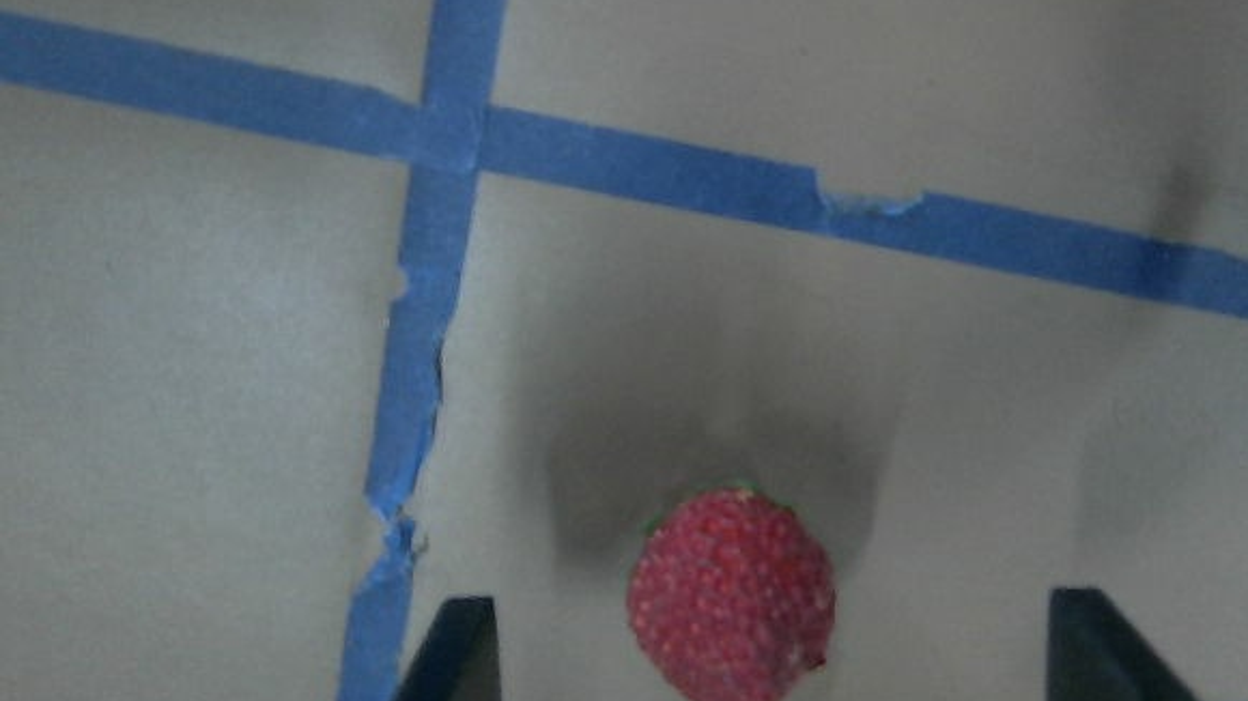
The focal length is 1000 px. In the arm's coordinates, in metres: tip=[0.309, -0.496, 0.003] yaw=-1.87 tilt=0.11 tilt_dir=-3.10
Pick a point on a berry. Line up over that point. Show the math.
Berry: at (728, 596)
Where the gripper would land: (768, 625)
Offset right in the picture: about -0.008 m
Offset up in the picture: about 0.018 m
Picture right, in the arm's axes = (cos(yaw), sin(yaw)) = (cos(-1.87), sin(-1.87)) = (-0.295, -0.956)
Picture up, in the arm's axes = (-sin(yaw), cos(yaw)) = (0.956, -0.295)
Move = offset right * picture right + offset up * picture up = -0.008 * (-0.295, -0.956) + 0.018 * (0.956, -0.295) = (0.020, 0.002) m
New position = tip + move = (0.309, -0.496) + (0.020, 0.002) = (0.329, -0.494) m
Distance to move = sqrt(0.020^2 + 0.002^2) = 0.02010 m
Lined up to begin with (within 0.02 m)? 0.02010 >= 0.02, so no
